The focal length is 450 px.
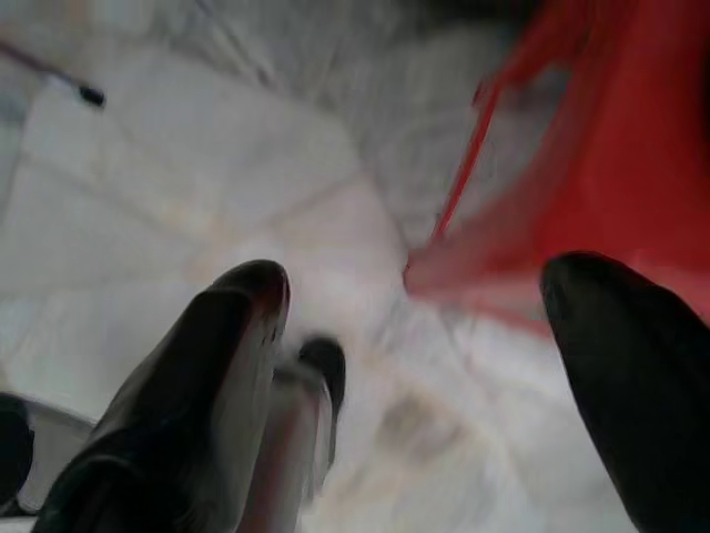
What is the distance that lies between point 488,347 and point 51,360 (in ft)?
2.123

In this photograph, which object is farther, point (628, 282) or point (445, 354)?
point (445, 354)

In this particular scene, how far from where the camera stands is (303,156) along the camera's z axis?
0.650 meters

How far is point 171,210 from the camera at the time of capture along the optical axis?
663 millimetres

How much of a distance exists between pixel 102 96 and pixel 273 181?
30.2 centimetres

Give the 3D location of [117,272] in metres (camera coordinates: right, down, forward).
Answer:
(-0.355, 0.017, 0.666)

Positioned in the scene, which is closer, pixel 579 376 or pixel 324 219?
pixel 579 376

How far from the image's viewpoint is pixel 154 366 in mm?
61

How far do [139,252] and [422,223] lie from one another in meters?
0.419

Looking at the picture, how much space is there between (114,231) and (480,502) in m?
0.657

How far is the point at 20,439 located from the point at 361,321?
405 millimetres

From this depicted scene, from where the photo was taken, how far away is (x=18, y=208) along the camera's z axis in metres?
0.687

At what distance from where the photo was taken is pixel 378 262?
63.7 cm

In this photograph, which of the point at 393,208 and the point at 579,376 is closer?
the point at 579,376

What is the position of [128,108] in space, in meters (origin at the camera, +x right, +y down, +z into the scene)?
(-0.344, -0.232, 0.677)

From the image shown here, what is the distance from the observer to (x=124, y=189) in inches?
26.41

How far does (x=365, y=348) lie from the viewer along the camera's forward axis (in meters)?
0.634

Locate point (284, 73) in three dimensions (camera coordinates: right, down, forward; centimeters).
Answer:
(-10.3, -27.5, 65.7)

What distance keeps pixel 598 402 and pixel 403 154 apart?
586mm

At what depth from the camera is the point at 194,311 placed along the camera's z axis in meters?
0.073

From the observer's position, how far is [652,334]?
0.219 ft
